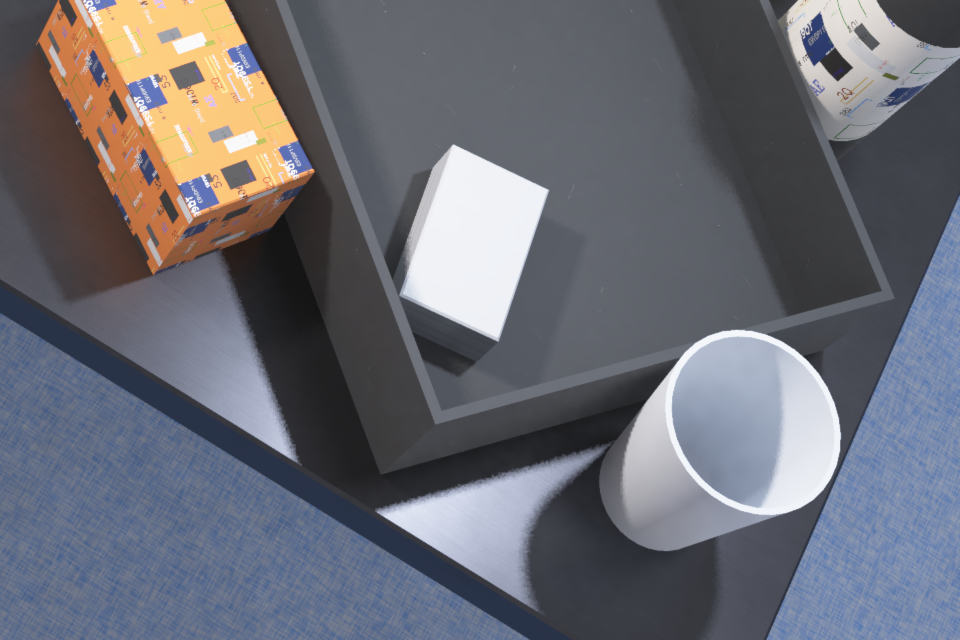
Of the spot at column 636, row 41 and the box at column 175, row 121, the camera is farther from the spot at column 636, row 41.
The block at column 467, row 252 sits 4 feet from the camera.
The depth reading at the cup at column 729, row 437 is 4 feet.
